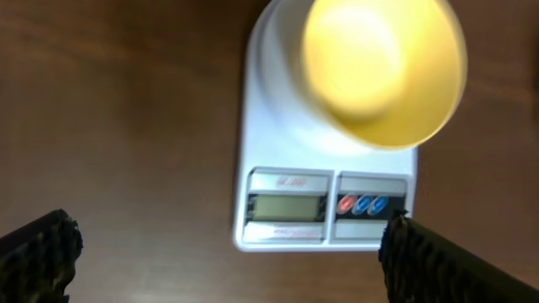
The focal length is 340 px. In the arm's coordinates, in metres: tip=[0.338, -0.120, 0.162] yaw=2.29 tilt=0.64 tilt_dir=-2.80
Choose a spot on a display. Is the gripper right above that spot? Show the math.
Display: at (277, 208)
Spot straight below the gripper: (174, 187)
Offset right in the picture: about 0.075 m
Offset up in the picture: about -0.014 m
Picture right, in the arm's axes = (cos(yaw), sin(yaw)) = (cos(2.29), sin(2.29)) = (-0.659, 0.752)
Picture up, in the arm's axes = (-sin(yaw), cos(yaw)) = (-0.752, -0.659)
Move = offset right * picture right + offset up * picture up = 0.075 * (-0.659, 0.752) + (-0.014) * (-0.752, -0.659) = (-0.039, 0.066) m
New position = tip + move = (0.338, -0.120) + (-0.039, 0.066) = (0.299, -0.054) m
Length of the move = sqrt((-0.039)^2 + 0.066^2) = 0.077 m
Lined up (within 0.02 m)? 0.077 >= 0.02, so no
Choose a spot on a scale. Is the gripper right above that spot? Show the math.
Scale: at (322, 189)
Spot straight below the gripper: (174, 187)
Offset right in the picture: about 0.113 m
Offset up in the picture: about 0.000 m
Picture right, in the arm's axes = (cos(yaw), sin(yaw)) = (cos(2.29), sin(2.29)) = (-0.659, 0.752)
Picture up, in the arm's axes = (-sin(yaw), cos(yaw)) = (-0.752, -0.659)
Move = offset right * picture right + offset up * picture up = 0.113 * (-0.659, 0.752) + 0.000 * (-0.752, -0.659) = (-0.074, 0.085) m
New position = tip + move = (0.338, -0.120) + (-0.074, 0.085) = (0.264, -0.035) m
Length of the move = sqrt((-0.074)^2 + 0.085^2) = 0.113 m
Lined up (within 0.02 m)? 0.113 >= 0.02, so no
